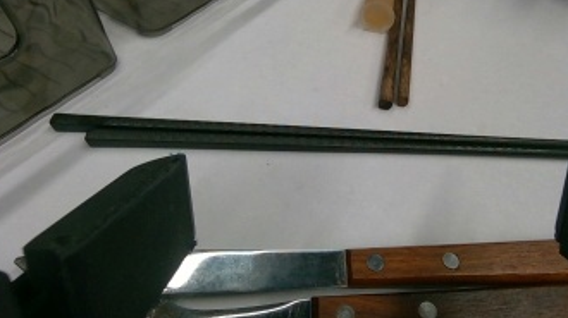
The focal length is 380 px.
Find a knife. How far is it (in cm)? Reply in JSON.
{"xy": [517, 262], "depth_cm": 13.2}
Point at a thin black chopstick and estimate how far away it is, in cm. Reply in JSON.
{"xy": [78, 122], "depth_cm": 15.9}
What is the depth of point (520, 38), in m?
0.24
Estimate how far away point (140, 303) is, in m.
0.07
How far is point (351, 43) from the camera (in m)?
0.22
